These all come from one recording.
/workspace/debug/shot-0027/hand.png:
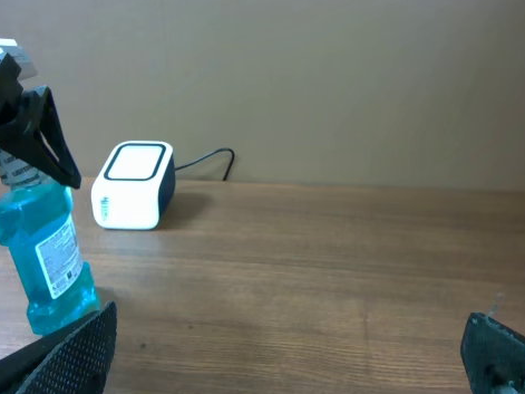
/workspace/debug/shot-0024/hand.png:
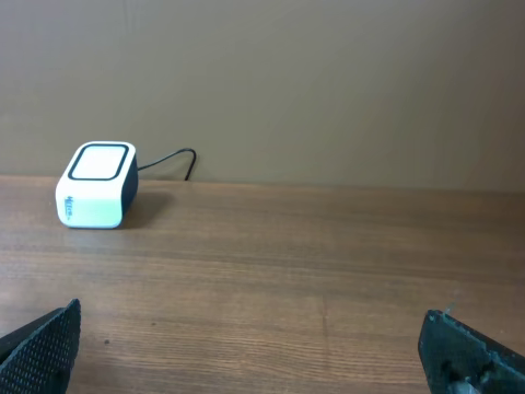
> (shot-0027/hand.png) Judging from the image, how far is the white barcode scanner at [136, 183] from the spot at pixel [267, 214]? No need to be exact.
In the real scene, the white barcode scanner at [136, 183] and the spot at pixel [267, 214] are separated by 7 inches, point to point.
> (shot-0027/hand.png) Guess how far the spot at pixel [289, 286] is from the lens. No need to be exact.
The camera is separated from the spot at pixel [289, 286] by 15 inches.
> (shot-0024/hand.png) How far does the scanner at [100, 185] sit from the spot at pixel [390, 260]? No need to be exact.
The straight-line distance between the spot at pixel [390, 260] and the scanner at [100, 185] is 15 inches.
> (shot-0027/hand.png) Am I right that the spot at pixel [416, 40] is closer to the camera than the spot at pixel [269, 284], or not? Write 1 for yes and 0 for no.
0
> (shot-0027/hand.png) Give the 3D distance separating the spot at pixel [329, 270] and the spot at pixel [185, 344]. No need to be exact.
A straight line from the spot at pixel [329, 270] to the spot at pixel [185, 344] would be 7 inches long.
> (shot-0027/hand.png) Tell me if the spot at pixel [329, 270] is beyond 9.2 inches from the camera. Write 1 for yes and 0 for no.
1
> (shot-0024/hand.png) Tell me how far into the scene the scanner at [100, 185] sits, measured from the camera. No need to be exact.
Measured from the camera, the scanner at [100, 185] is 18 inches away.
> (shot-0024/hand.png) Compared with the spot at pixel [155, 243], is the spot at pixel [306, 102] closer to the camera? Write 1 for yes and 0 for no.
0
